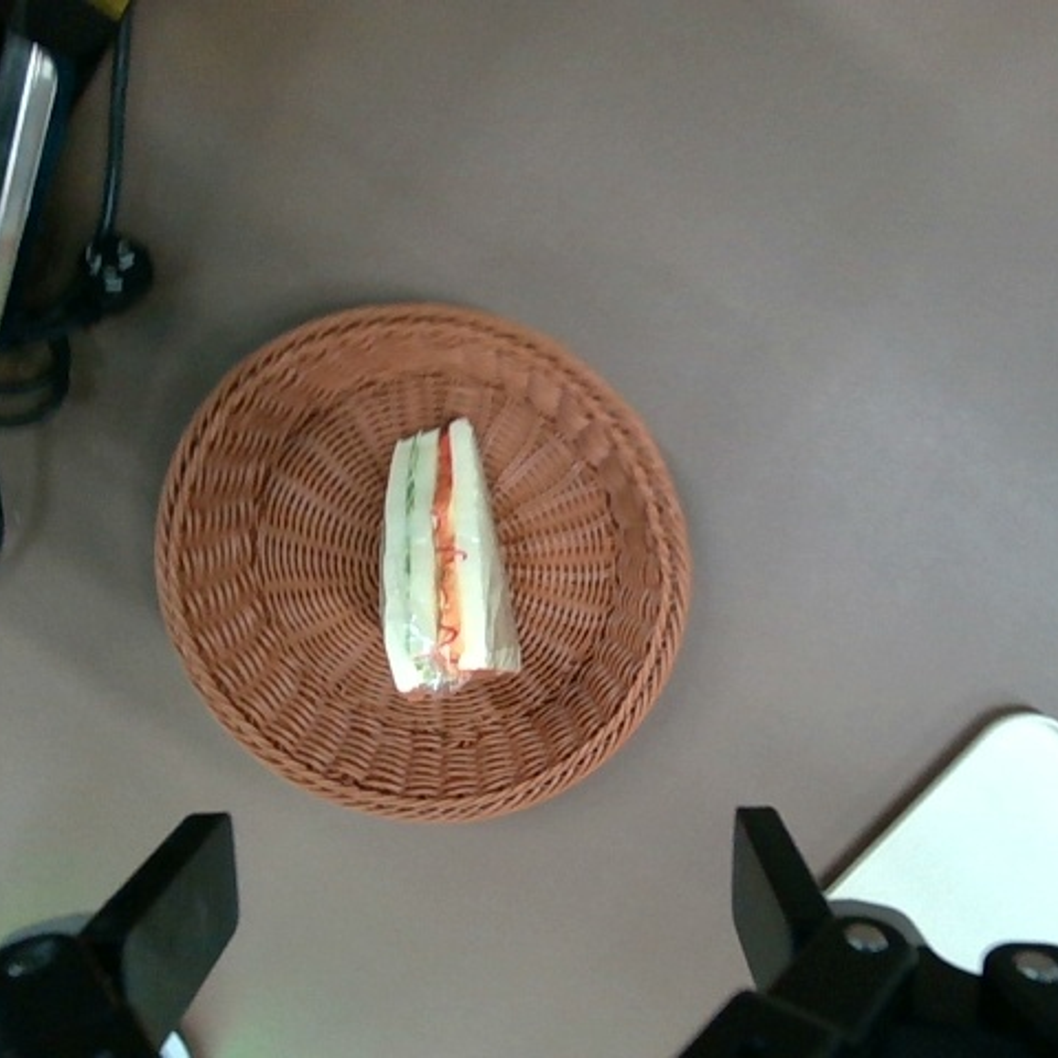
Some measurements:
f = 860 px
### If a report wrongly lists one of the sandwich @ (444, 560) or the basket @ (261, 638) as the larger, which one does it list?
the sandwich

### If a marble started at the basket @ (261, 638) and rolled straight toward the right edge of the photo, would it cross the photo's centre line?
yes

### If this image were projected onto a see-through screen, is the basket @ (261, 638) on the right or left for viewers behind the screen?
right

